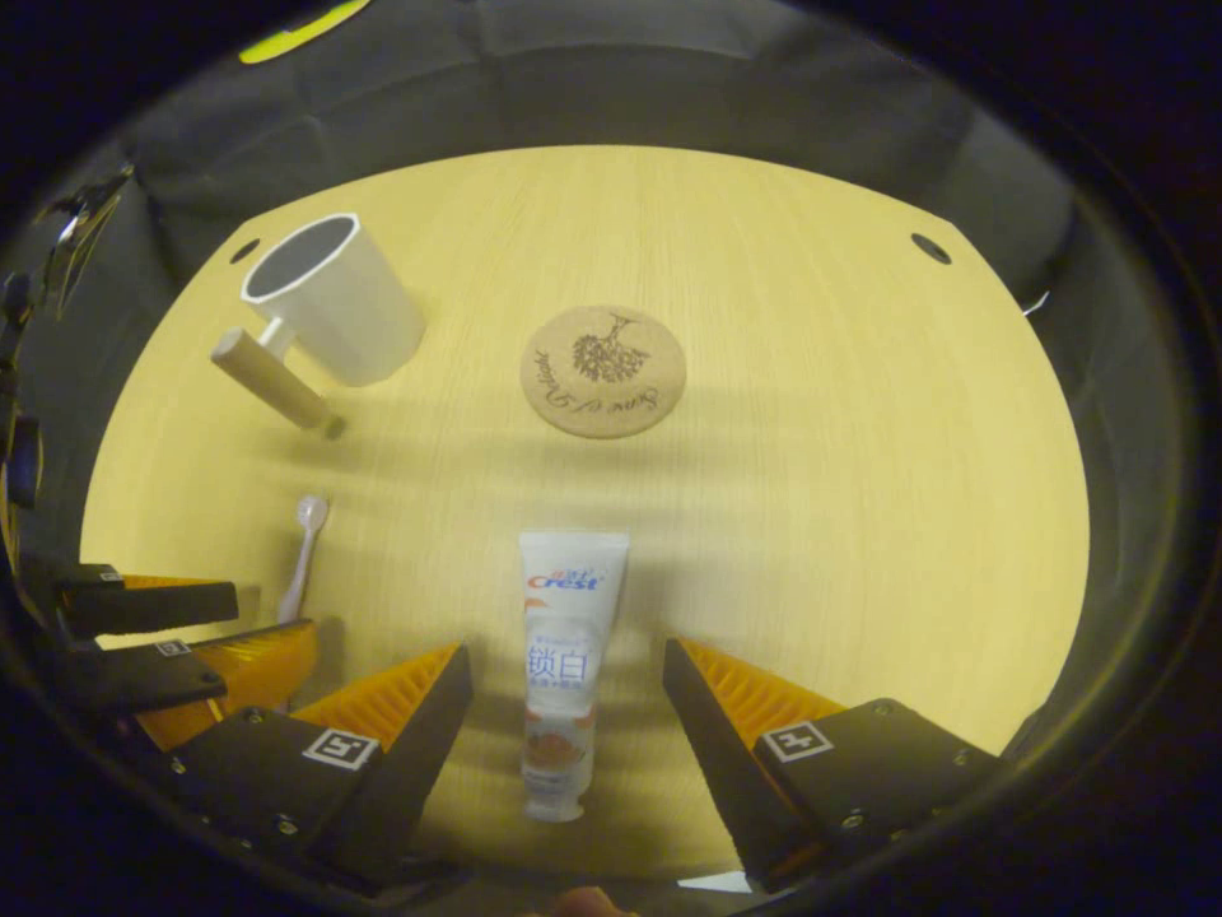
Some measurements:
Q1. Shifting the toothpaste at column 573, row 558 which way, right or left in the camera view, would widen the horizontal gap between it and the white cup?
A1. Right

Q2. Pushing the white cup from its right side in the image, would it travel toward the middle or the edge of the photo?
A2. The edge

